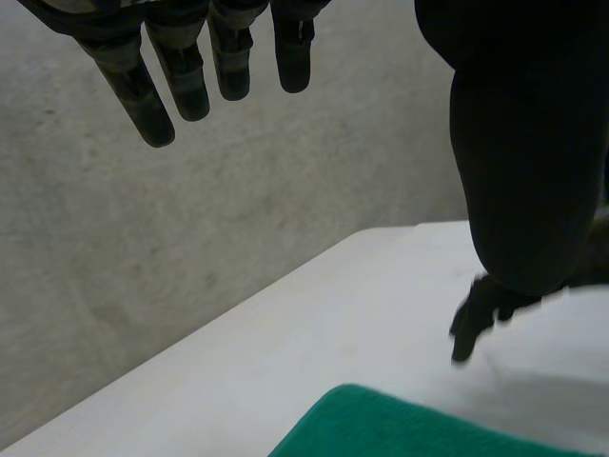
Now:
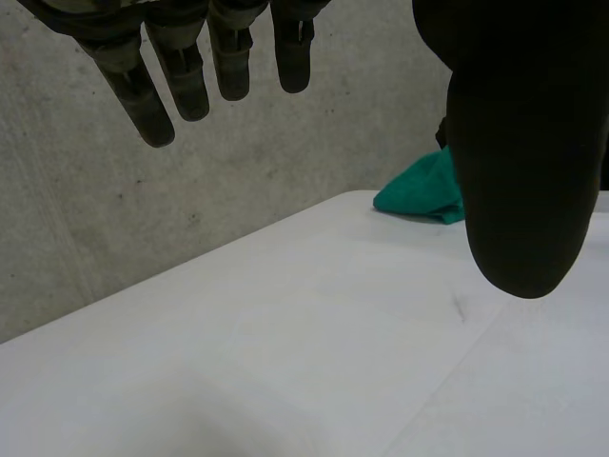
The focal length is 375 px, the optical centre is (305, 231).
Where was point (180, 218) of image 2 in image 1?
[197, 281]
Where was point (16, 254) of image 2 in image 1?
[40, 339]
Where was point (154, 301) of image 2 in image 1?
[179, 373]
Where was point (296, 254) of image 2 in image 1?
[316, 309]
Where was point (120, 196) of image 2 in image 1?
[137, 268]
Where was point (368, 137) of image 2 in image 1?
[374, 174]
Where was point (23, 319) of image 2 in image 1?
[50, 404]
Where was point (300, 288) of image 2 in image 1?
[324, 350]
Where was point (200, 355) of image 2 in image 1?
[231, 438]
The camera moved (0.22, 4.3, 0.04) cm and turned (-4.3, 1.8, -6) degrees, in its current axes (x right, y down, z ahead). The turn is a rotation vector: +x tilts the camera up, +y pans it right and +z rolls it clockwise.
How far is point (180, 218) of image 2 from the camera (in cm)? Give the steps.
In image 1: (197, 281)
Lens distortion: small
Without the rotation = (197, 281) rotated by (4.3, -1.8, 6) degrees = (182, 241)
Shift in y = 241 − 218 = 23 px
Pixels from centre = 241 − 231 = 10 px
Depth = (focal length × move down − pixels from centre × move ahead) ÷ shift = (375 × 4.3 − 10 × 0.04) ÷ 23 = (1612.5 − 0.4) ÷ 23 = 1612.1 ÷ 23 = 70.1 cm
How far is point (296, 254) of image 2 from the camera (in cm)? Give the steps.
In image 1: (316, 309)
Lens distortion: small
Without the rotation = (316, 309) rotated by (4.3, -1.8, 6) degrees = (298, 280)
Shift in y = 280 − 254 = 26 px
Pixels from centre = 280 − 231 = 49 px
Depth = (focal length × move down − pixels from centre × move ahead) ÷ shift = (375 × 4.3 − 49 × 0.04) ÷ 26 = (1612.5 − 1.96) ÷ 26 = 1610.54 ÷ 26 = 61.9 cm
